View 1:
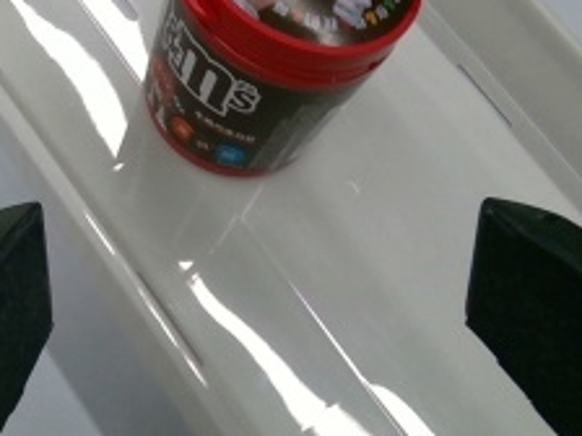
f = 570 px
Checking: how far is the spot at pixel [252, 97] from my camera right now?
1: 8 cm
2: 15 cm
2
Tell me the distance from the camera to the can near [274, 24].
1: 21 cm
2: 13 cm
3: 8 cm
2
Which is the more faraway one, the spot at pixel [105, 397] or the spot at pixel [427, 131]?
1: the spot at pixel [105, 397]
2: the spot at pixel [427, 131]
2
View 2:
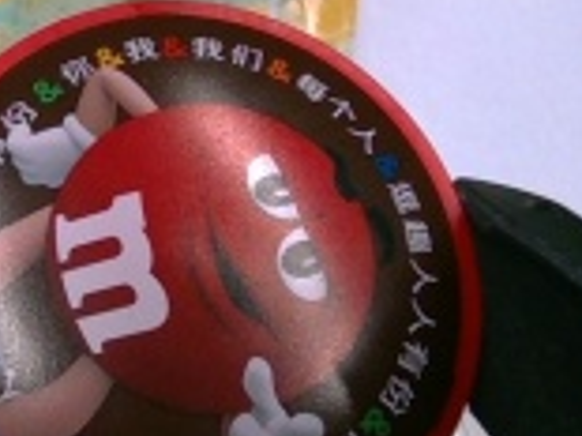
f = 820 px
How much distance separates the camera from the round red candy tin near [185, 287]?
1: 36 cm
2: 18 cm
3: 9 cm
3
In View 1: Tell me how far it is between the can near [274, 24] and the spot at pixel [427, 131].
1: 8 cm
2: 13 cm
2
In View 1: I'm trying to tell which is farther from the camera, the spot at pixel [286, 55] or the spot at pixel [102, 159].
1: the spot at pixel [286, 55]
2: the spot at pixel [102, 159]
2
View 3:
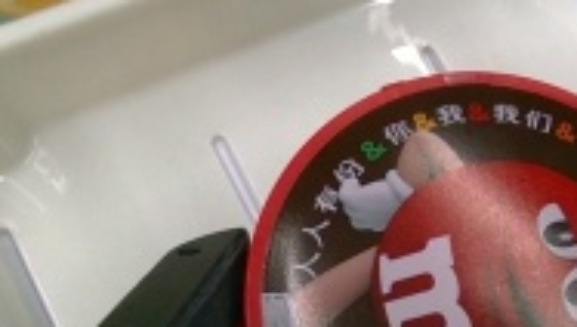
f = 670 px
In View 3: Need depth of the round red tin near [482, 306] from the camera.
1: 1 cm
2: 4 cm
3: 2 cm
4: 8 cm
4
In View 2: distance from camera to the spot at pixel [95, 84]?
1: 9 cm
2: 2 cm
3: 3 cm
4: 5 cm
1
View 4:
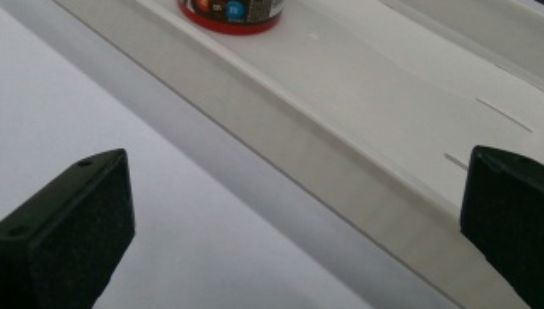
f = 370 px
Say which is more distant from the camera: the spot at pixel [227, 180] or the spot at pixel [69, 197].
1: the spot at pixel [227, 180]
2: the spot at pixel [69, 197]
1
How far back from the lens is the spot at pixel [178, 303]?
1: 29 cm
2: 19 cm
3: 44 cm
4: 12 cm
4
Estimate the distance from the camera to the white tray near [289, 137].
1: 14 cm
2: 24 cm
1
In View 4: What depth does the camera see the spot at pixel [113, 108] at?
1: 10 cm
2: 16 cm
2
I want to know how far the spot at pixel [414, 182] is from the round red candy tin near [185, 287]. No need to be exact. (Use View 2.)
3 cm
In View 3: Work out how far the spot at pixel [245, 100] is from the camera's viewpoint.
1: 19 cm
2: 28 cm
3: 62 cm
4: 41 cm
1
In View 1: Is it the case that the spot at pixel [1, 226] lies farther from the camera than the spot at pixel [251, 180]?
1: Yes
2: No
2
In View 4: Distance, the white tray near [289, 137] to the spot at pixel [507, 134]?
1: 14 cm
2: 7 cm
1
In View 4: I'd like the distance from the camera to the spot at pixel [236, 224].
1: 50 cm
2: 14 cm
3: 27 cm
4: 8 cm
2
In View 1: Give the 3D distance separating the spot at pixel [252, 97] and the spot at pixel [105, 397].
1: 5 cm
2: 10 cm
2
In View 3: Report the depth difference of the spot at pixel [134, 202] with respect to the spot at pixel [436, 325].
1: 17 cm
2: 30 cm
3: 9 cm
3
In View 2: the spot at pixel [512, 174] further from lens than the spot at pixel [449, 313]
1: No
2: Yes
2
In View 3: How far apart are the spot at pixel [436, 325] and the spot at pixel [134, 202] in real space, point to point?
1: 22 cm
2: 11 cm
2
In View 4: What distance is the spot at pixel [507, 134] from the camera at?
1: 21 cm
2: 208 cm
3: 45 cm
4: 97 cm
1
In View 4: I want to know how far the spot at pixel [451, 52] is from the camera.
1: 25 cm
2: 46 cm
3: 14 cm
1
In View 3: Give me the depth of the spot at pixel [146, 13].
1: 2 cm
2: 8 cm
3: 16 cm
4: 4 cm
3
